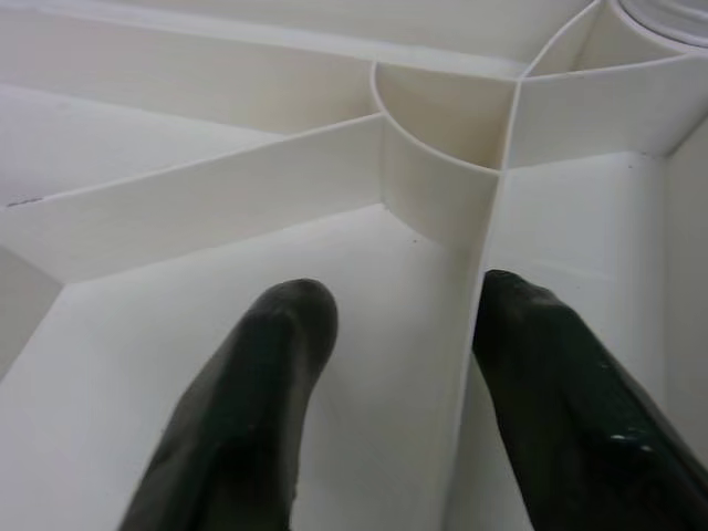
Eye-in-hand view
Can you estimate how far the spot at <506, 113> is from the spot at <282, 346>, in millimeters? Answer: 96
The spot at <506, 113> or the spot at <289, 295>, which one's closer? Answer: spot at <289, 295>
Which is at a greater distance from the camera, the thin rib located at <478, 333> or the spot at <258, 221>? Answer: spot at <258, 221>
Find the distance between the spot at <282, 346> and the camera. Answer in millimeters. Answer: 68
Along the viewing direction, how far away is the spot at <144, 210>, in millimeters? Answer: 126
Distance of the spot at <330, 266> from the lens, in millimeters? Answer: 136
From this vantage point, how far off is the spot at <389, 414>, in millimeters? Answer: 103
